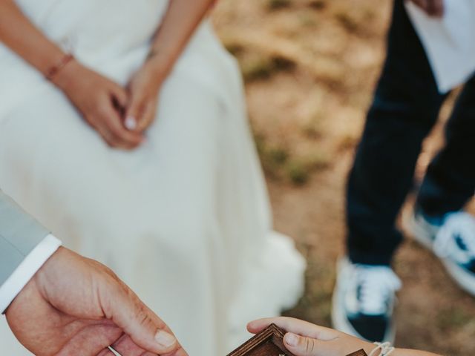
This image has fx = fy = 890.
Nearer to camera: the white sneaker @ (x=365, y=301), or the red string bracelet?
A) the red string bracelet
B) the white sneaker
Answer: A)
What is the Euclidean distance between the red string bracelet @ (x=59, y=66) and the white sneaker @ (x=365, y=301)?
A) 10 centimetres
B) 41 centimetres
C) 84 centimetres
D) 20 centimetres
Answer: C)
